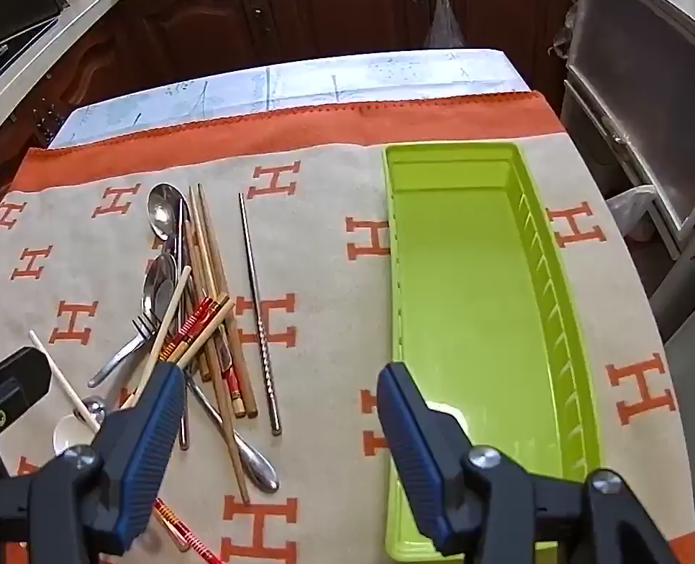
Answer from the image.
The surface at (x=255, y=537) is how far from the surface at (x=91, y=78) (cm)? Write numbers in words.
eighty-eight centimetres
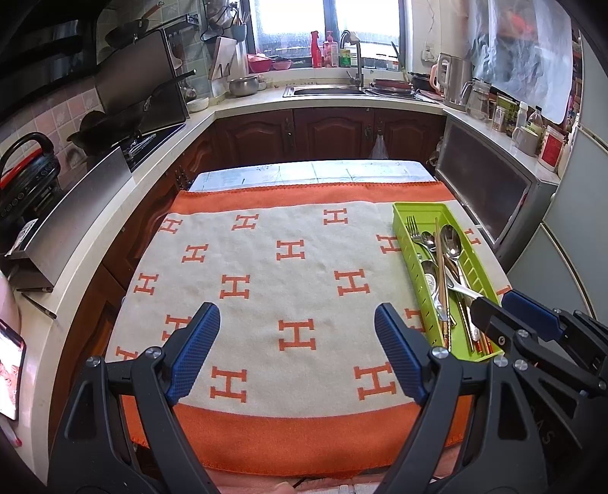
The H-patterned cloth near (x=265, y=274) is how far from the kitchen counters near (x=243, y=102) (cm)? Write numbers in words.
ninety-two centimetres
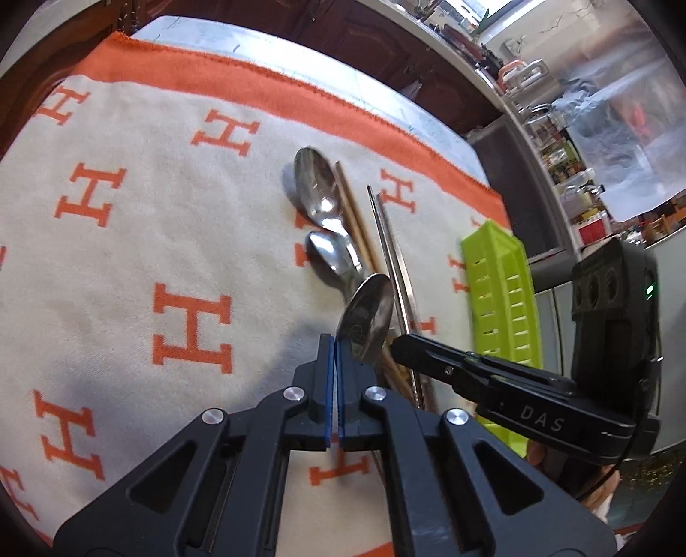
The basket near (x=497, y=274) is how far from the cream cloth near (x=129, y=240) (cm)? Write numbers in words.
thirty-two centimetres
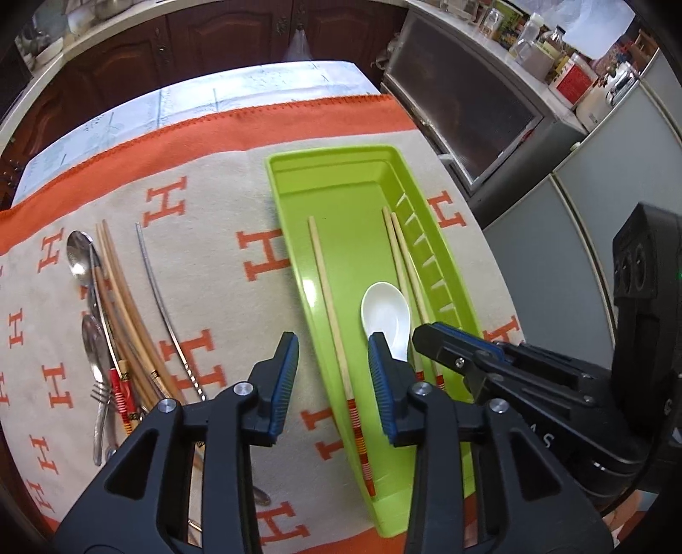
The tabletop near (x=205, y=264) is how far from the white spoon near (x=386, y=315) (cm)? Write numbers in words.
fifteen centimetres
